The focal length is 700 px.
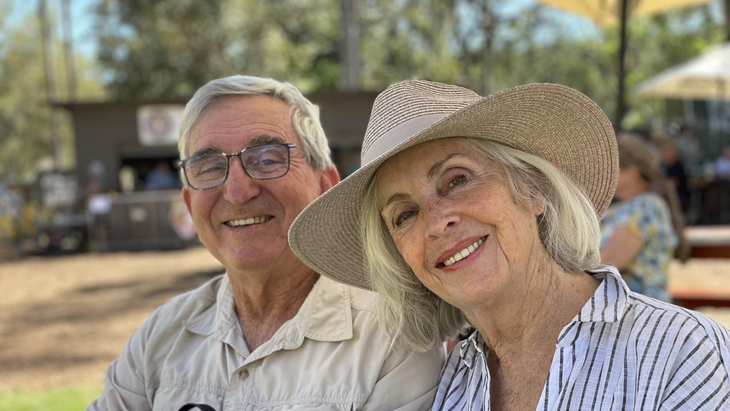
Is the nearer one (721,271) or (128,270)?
(721,271)

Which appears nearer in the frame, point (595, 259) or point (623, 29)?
point (595, 259)

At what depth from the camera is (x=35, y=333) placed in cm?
795

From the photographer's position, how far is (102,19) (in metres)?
27.8

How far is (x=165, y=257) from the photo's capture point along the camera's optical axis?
14.1 meters

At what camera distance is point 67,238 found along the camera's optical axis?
646 inches

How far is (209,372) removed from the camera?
2.35 meters

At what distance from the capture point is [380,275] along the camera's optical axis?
2.18 meters

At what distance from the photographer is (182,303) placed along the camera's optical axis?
2592 millimetres

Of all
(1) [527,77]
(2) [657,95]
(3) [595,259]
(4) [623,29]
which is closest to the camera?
(3) [595,259]

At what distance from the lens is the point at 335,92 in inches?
691

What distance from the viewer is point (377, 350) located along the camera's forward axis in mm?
2160

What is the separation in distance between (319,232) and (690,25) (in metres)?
43.1

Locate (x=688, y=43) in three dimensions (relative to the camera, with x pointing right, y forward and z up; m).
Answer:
(17.78, 38.34, 8.88)

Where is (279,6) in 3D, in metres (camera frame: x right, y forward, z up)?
(-3.50, 28.62, 8.15)

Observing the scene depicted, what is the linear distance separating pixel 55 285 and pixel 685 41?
36.7 meters

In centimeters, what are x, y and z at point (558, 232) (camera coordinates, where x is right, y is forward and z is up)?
(54, 194, -8)

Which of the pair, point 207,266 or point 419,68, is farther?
point 419,68

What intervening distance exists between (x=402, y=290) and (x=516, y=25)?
32.6m

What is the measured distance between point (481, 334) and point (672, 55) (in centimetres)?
4163

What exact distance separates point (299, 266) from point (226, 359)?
0.40 m

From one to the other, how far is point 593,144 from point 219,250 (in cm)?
129

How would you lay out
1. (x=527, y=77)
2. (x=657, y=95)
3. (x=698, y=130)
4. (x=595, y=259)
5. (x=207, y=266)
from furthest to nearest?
(x=527, y=77) > (x=698, y=130) > (x=657, y=95) > (x=207, y=266) > (x=595, y=259)
